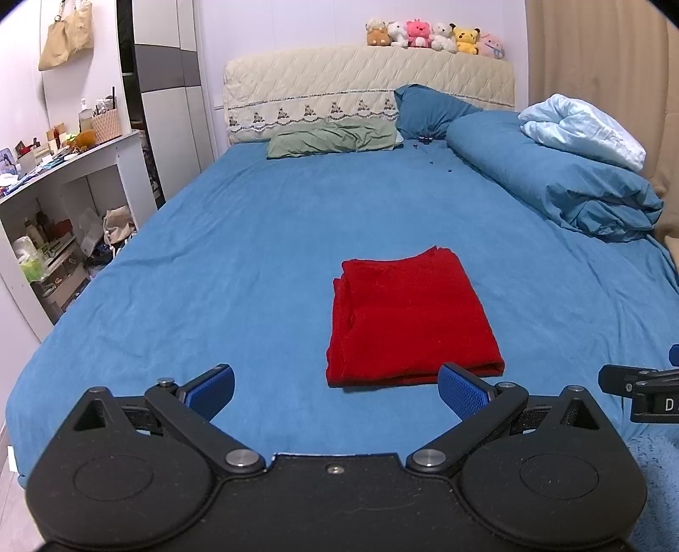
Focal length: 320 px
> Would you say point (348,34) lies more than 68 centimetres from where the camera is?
Yes
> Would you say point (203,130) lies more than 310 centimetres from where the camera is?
No
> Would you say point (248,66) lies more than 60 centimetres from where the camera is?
Yes
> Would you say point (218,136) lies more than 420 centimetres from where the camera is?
No
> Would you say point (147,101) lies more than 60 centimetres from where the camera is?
Yes
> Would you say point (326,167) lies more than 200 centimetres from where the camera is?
No
